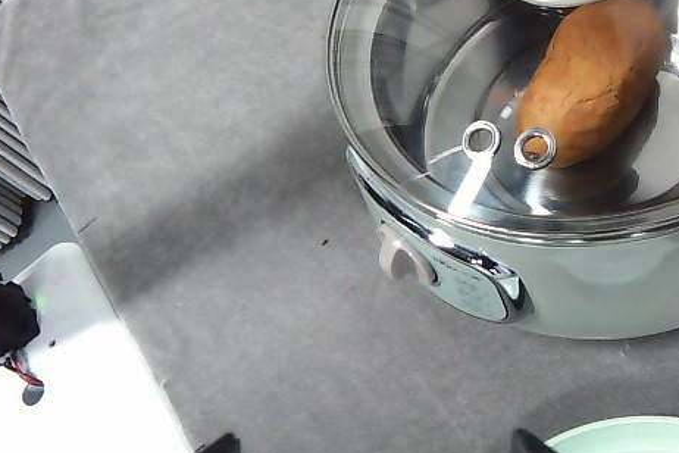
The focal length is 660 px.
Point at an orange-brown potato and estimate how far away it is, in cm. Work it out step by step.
Position in the image: (590, 87)
Edges: (545, 56), (641, 104)
Span in the image = sqrt((641 - 545)^2 + (104 - 56)^2) = 107 px
Actual span ≈ 5.3 cm
Depth = focal length * actual span / span in the image = 660 * 5.3 / 107 = 32.7 cm
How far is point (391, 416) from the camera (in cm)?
39.5
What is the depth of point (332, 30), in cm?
33.1
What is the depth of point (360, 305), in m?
0.43
